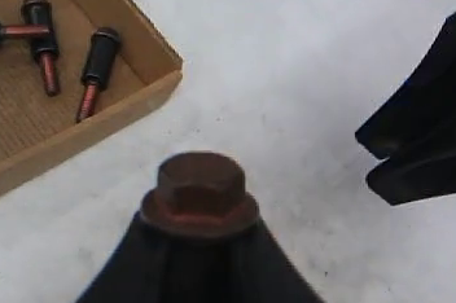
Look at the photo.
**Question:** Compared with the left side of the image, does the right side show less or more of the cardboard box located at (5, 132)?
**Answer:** less

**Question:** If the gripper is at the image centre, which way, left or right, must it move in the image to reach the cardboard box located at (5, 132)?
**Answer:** left

